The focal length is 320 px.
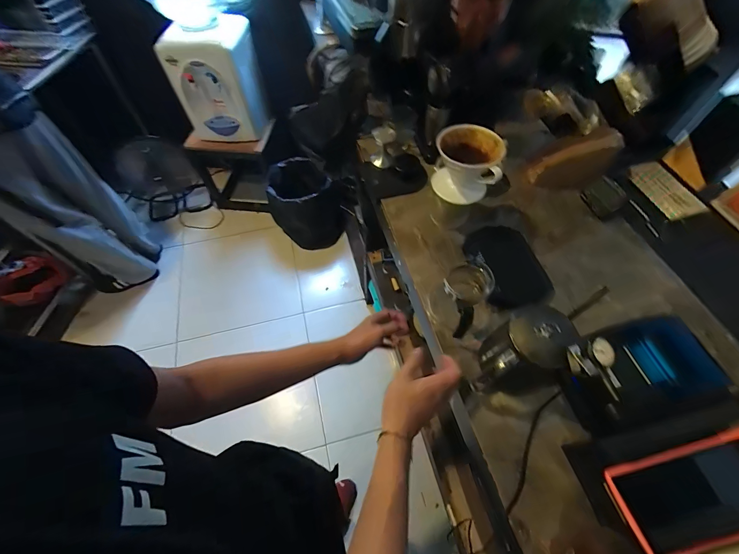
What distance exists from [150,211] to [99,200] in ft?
1.69

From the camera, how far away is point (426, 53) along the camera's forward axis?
77.6 centimetres

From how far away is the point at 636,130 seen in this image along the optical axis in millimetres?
816

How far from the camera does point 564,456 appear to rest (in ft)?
1.50

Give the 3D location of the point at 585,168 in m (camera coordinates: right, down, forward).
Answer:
(0.459, -0.230, 0.678)

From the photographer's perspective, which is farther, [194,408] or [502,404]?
[502,404]

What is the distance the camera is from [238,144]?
1.51m

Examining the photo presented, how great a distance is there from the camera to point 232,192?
5.893ft

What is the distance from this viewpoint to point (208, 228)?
1.75 m

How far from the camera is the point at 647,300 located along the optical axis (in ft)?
1.91

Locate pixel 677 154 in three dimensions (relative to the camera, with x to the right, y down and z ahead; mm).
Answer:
(724, -288, 751)

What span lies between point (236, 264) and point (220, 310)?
25.2cm

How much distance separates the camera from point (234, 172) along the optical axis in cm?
181.1

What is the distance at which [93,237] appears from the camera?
4.322 ft

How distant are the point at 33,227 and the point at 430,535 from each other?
1.84 metres

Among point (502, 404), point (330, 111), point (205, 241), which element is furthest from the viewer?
point (205, 241)

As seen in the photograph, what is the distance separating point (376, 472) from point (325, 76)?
3.721ft

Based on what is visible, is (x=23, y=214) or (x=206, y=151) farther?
(x=206, y=151)

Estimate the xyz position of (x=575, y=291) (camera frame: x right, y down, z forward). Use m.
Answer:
(0.393, 0.028, 0.610)

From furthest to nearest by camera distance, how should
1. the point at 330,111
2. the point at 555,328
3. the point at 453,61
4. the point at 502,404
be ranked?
the point at 330,111
the point at 453,61
the point at 502,404
the point at 555,328

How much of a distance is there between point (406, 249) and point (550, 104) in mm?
409

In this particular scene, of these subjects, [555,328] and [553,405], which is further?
[553,405]

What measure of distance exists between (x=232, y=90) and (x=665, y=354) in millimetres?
1593
